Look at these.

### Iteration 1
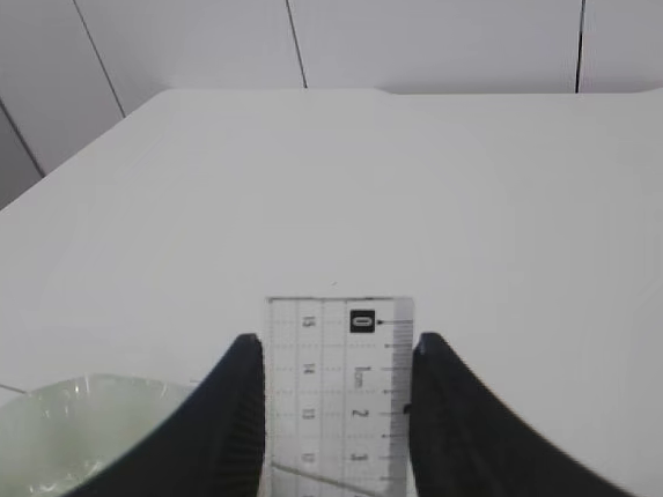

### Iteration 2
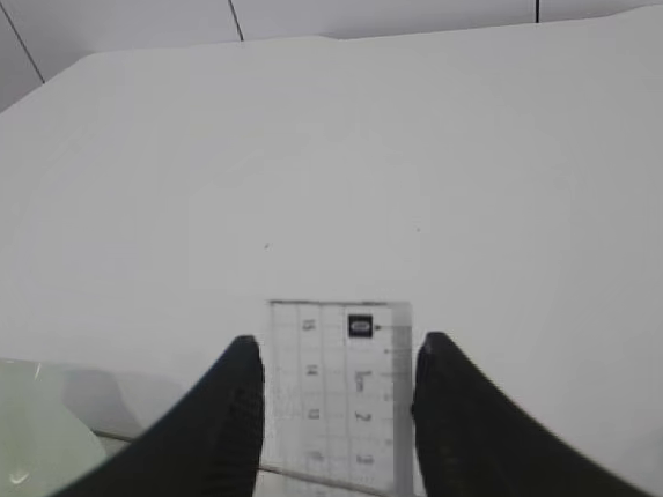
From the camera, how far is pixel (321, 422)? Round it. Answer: Approx. 5 inches
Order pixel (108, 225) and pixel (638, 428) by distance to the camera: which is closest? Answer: Pixel (638, 428)
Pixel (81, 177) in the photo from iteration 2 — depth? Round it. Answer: Approx. 24 inches
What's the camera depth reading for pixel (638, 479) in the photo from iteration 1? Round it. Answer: Approx. 14 inches
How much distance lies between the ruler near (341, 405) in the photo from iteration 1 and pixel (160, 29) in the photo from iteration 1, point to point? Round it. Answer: Approx. 39 inches
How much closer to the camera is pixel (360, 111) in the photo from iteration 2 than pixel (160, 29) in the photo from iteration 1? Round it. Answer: 15 inches
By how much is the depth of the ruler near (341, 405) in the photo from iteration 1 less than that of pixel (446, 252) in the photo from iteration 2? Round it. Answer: 11 inches
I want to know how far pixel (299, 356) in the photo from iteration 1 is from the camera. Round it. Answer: Approx. 5 inches
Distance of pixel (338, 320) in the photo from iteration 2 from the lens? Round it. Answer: Approx. 5 inches
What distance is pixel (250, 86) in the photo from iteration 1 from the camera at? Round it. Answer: Approx. 38 inches
